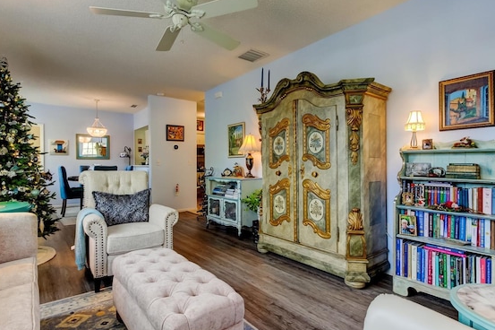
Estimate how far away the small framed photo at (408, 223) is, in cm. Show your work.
Edge pixels: (407, 214), (407, 235)
Physical size ~ 17.9 cm
Apparent size = 235 - 214 = 21 px
Focal length ~ 270 px
Depth = focal length * physical size / apparent size = 270 * 17.9 / 21 = 230.1 cm
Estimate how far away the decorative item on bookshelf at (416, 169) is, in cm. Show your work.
Edge pixels: (405, 166), (431, 167)
Physical size ~ 23.7 cm
Apparent size = sqrt((431 - 405)**2 + (167 - 166)**2) = 26 px
Depth = focal length * physical size / apparent size = 270 * 23.7 / 26 = 246.1 cm
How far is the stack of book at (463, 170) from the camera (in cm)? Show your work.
Edge pixels: (446, 171), (480, 171)
Physical size ~ 27.7 cm
Apparent size = 480 - 446 = 34 px
Depth = focal length * physical size / apparent size = 270 * 27.7 / 34 = 220.0 cm
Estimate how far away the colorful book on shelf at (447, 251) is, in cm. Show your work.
Edge pixels: (425, 246), (465, 255)
Physical size ~ 32.8 cm
Apparent size = sqrt((465 - 425)**2 + (255 - 246)**2) = 41 px
Depth = focal length * physical size / apparent size = 270 * 32.8 / 41 = 216.0 cm
